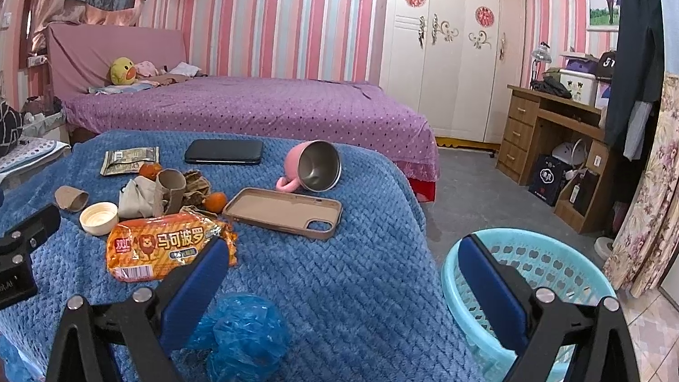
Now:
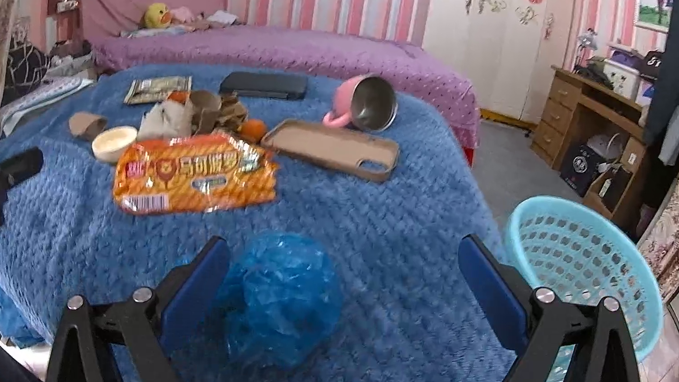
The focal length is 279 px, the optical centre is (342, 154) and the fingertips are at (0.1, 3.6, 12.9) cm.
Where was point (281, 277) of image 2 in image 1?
[238, 325]
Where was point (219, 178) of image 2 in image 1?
[190, 249]
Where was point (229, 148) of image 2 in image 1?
[196, 224]
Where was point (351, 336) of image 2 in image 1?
[302, 366]
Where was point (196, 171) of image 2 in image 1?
[172, 244]
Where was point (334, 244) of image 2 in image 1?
[286, 297]
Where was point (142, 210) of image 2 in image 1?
[132, 278]
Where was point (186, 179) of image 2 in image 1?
[165, 251]
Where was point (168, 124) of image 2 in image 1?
[142, 199]
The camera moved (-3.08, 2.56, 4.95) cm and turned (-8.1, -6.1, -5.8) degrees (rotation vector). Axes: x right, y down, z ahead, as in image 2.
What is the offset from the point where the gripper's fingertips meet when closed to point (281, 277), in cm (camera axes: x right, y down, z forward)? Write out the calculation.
Same point in image 1: (238, 325)
Lens distortion: too large to triangulate
Depth ≈ 11.6 cm
Right of the camera ≈ -2.8 cm
Down from the camera ≈ 5.6 cm
From the fingertips = (right, down, depth) - fingertips = (-2.8, 5.6, 11.6) - (0.1, 3.6, 12.9) = (-2.9, 2.0, -1.3) cm
Between the fingers? maybe
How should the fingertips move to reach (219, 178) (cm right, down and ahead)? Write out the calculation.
Same point in image 1: (190, 249)
Lens distortion: too large to triangulate
Depth ≈ 21.2 cm
Right of the camera ≈ -10.1 cm
Down from the camera ≈ 2.0 cm
From the fingertips = (right, down, depth) - fingertips = (-10.1, 2.0, 21.2) - (0.1, 3.6, 12.9) = (-10.2, -1.6, 8.3) cm
Between the fingers? no
